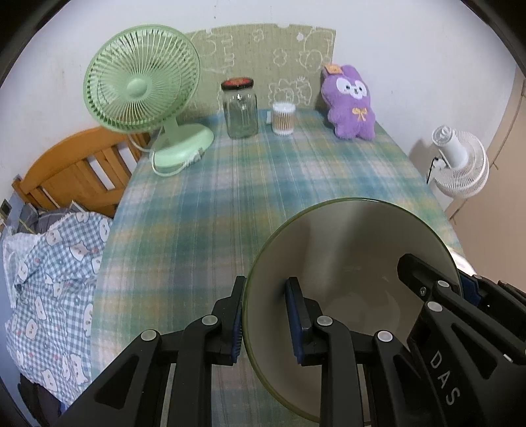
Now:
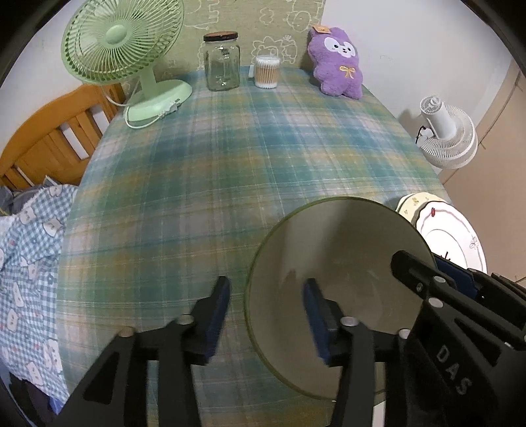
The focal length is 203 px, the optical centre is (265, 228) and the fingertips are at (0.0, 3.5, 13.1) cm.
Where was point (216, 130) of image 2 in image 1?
[237, 184]
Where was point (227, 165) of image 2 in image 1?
[247, 222]
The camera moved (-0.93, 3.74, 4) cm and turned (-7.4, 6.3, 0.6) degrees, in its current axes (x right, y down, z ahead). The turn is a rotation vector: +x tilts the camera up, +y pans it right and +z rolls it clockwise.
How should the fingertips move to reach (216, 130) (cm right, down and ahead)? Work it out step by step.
In image 1: (237, 184)
Lens distortion: too large to triangulate
Depth ~ 29.5 cm
Right of the camera ~ -7.9 cm
Down from the camera ~ -16.0 cm
Offset = (right, down, depth) - fingertips = (-7.9, -16.0, 29.5) - (0.0, 3.5, 13.1) = (-7.9, -19.5, 16.4) cm
Between the fingers? no
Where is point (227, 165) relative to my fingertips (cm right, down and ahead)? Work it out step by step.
In image 1: (247, 222)
Lens distortion: too large to triangulate
Depth ~ 26.0 cm
Right of the camera ~ -5.1 cm
Down from the camera ~ -8.5 cm
Offset = (right, down, depth) - fingertips = (-5.1, -8.5, 26.0) - (0.0, 3.5, 13.1) = (-5.1, -12.0, 12.9) cm
Between the fingers? no
